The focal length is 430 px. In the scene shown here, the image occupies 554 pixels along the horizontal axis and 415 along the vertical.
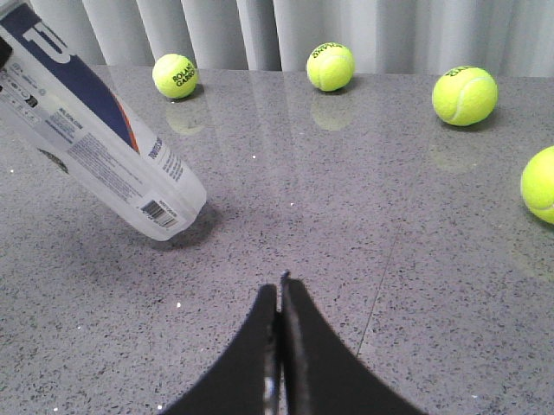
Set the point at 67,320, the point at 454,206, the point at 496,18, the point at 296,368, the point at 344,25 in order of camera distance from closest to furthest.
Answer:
the point at 296,368 < the point at 67,320 < the point at 454,206 < the point at 496,18 < the point at 344,25

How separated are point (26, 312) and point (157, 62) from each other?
0.426 metres

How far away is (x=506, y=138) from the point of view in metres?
0.465

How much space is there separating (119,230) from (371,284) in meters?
0.254

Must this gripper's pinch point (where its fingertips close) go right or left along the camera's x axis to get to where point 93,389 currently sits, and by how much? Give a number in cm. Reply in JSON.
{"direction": "left", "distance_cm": 12.6}

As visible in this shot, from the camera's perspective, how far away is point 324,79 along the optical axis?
59.3 cm

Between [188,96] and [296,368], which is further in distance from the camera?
[188,96]

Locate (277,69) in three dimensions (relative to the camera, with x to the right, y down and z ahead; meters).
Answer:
(0.006, -0.227, 0.758)

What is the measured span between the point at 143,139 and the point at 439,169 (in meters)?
0.289

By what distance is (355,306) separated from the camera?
317 millimetres

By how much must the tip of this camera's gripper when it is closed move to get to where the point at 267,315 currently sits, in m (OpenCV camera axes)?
(-0.004, -0.006, -0.023)

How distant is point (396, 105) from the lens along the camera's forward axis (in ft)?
1.845

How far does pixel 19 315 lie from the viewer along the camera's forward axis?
0.358 meters

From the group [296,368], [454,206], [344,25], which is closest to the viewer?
[296,368]

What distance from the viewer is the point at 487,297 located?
1.007 ft

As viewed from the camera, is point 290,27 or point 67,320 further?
point 290,27

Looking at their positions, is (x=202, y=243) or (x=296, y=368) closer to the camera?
(x=296, y=368)

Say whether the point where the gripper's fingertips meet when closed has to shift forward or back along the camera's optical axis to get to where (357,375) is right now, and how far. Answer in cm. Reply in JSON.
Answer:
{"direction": "back", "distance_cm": 4.6}

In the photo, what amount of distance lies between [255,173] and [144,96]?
0.336 metres

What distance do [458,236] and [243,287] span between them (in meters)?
0.184

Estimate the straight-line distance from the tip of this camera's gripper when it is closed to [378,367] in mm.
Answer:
189

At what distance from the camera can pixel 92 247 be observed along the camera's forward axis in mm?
414

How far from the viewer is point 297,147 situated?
512 millimetres

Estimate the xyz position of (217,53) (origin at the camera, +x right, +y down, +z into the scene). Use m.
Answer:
(-0.101, -0.259, 0.767)

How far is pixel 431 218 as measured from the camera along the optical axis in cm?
38.1

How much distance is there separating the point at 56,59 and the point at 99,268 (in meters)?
0.185

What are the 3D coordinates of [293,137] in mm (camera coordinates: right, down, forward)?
(25, -75, 533)
